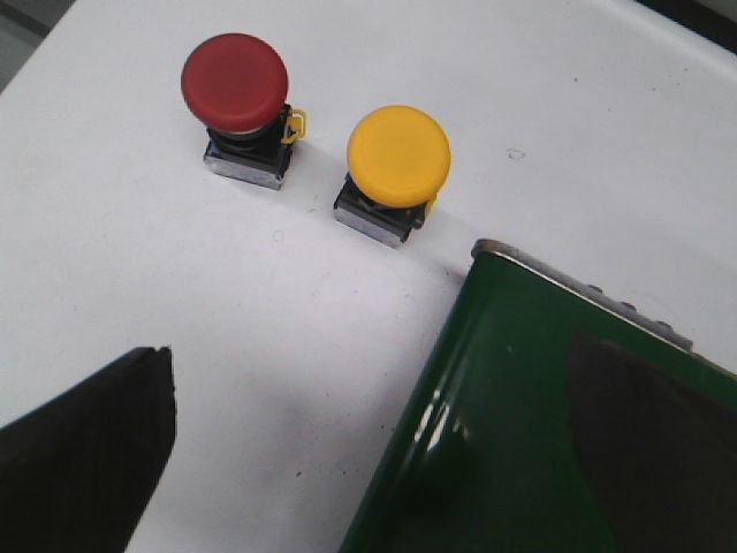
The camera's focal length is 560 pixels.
(1) If this photo were rotated a quarter turn clockwise, would the yellow button at (397, 144) end up below or above the red button at (234, 74)?
Solution: Below
(2) After releasing the red button at (234, 74), which way in the camera image should the wrist move to get to the yellow button at (397, 144), right or left?
Solution: Right
